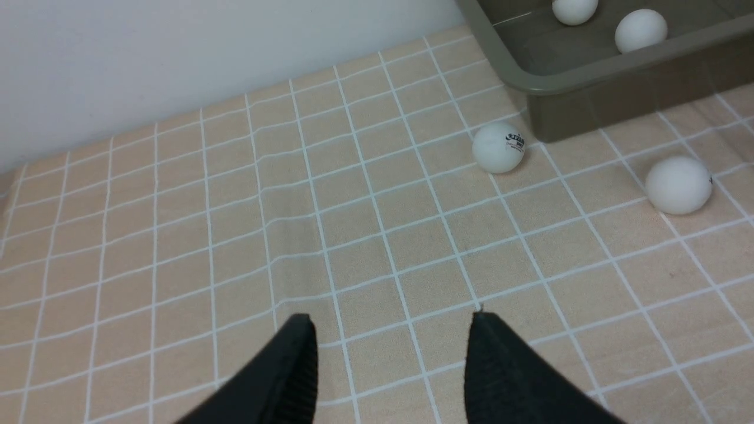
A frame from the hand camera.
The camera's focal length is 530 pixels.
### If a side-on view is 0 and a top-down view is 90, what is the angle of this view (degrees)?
52

